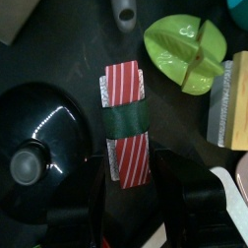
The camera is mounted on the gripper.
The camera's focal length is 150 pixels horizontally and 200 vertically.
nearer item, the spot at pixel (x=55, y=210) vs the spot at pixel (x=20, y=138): the spot at pixel (x=55, y=210)
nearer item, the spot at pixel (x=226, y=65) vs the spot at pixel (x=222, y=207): the spot at pixel (x=222, y=207)
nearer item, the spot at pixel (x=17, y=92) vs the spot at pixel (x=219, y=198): the spot at pixel (x=219, y=198)
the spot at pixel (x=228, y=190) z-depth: 165 millimeters
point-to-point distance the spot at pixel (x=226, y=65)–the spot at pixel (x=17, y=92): 200 millimeters
